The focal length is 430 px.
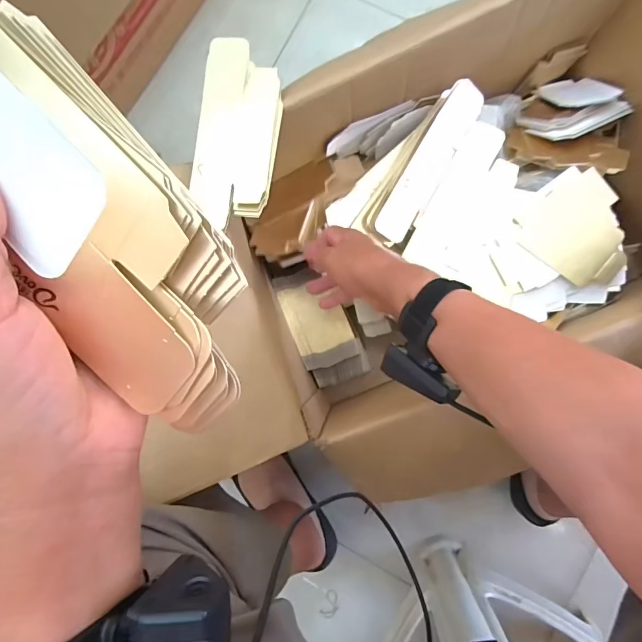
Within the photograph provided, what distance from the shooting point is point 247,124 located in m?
0.447

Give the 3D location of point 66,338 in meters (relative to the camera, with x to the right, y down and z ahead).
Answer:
(-0.105, 0.007, 0.178)

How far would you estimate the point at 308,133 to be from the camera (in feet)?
1.639

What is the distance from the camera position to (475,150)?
524 millimetres

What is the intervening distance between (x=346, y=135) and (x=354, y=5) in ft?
1.145

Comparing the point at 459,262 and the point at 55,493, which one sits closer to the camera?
the point at 55,493

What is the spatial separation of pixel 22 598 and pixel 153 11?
782 mm

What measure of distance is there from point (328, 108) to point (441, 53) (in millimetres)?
136

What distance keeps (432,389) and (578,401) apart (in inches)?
5.40

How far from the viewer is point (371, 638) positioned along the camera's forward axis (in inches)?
25.95

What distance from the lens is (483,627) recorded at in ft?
1.619

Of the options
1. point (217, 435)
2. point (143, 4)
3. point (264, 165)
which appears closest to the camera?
point (217, 435)

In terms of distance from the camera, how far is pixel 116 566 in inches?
6.99

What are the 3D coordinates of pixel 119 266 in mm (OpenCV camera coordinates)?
(-77, -21, 166)

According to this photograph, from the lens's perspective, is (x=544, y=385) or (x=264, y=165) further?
(x=264, y=165)

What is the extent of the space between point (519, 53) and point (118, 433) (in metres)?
0.628

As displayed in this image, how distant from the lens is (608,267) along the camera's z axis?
0.500 m

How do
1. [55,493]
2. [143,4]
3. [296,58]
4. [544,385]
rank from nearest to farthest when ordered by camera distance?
[55,493] < [544,385] < [143,4] < [296,58]

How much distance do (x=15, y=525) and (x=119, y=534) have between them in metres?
0.042

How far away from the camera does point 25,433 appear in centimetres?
14.9

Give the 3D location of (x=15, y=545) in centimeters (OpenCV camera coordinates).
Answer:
(-10.4, 7.6, 14.7)

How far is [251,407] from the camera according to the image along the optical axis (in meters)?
0.408

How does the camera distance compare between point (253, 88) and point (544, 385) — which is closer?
point (544, 385)
